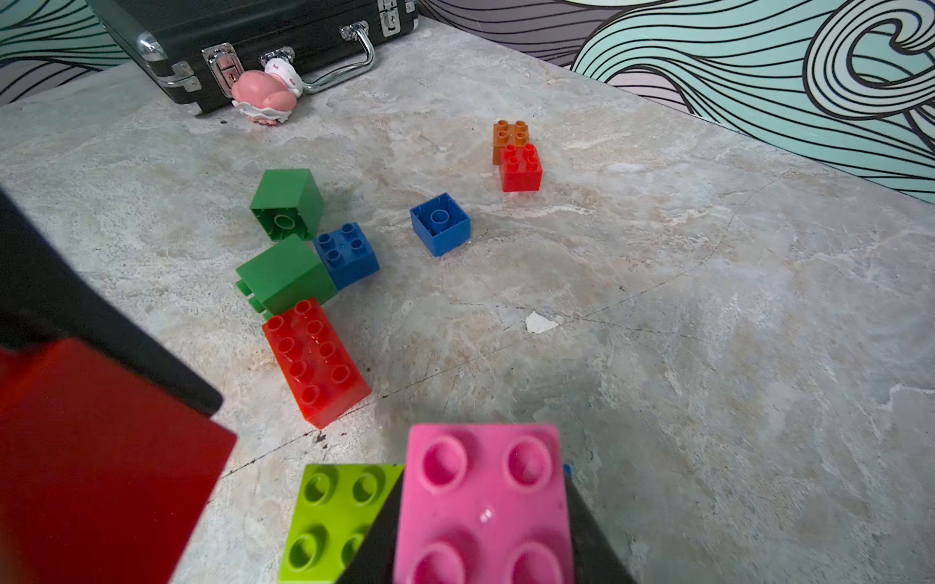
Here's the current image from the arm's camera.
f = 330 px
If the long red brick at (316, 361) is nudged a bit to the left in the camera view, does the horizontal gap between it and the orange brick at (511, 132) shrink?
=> No.
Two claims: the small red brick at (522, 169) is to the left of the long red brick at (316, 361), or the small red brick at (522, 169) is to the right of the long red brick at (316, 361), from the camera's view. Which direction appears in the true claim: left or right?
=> Right.
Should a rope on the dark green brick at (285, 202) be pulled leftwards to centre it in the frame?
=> No.
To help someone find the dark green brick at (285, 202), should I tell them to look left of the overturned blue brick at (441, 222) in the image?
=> Yes.
